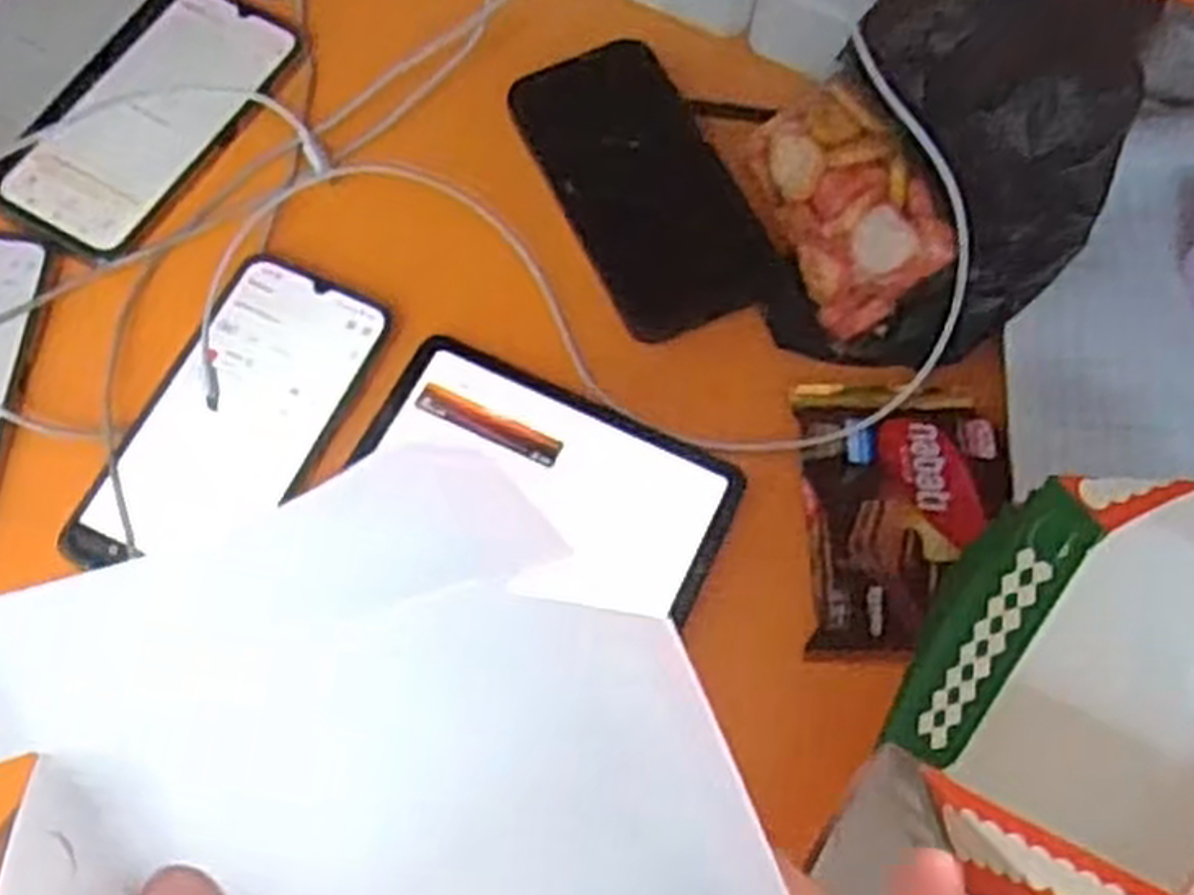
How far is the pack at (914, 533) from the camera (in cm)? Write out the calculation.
Endpoints: (886, 387), (886, 655)
True span ≈ 11.8 cm
Apparent span = 655 - 387 = 268 px
Focal length ≈ 1220 px
Depth = focal length × true span / apparent span = 1220 × 11.8 / 268 = 53.7 cm
